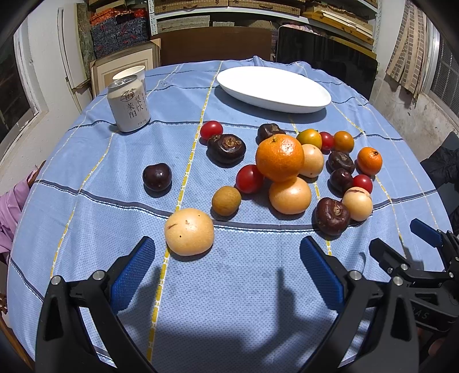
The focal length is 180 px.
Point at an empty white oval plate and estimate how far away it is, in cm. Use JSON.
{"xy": [272, 87], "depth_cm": 37.1}
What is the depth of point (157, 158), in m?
0.223
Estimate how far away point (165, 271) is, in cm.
13.8
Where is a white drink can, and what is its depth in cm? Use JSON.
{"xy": [128, 105], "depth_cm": 22.4}
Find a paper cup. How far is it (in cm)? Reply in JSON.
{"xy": [133, 71], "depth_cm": 27.1}
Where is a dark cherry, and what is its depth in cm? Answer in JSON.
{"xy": [157, 176], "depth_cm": 17.4}
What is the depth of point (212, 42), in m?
0.960
